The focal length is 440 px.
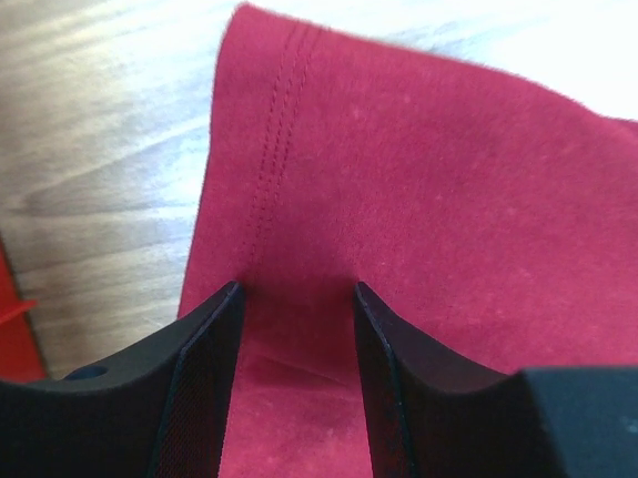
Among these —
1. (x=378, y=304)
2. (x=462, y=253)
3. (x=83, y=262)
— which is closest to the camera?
(x=378, y=304)

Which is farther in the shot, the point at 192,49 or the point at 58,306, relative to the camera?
the point at 58,306

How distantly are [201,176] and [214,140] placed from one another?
1.6 cm

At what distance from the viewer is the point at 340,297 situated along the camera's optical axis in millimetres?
146

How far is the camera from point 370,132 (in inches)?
5.14

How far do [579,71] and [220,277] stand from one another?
0.132 meters

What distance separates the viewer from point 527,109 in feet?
0.416

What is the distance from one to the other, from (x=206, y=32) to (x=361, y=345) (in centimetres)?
11.0

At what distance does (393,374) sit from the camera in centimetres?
7.9

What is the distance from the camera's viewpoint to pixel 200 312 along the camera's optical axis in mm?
113

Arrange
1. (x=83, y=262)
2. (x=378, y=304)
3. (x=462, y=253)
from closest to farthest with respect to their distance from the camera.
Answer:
(x=378, y=304) → (x=462, y=253) → (x=83, y=262)

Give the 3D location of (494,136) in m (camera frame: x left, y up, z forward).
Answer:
(-0.052, 0.030, 0.129)

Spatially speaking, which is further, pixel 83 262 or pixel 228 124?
pixel 83 262

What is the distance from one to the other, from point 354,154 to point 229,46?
0.052 meters

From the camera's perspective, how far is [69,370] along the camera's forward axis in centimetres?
17.4

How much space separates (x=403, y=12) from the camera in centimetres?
13.2

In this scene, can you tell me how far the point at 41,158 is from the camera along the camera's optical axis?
15.2cm

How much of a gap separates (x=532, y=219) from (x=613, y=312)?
0.140 ft

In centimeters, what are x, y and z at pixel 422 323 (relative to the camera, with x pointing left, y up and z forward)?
(-3.5, -2.8, 14.7)

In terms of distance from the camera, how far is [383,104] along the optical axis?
128 millimetres

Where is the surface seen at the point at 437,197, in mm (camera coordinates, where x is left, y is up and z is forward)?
(-37, 13, 135)
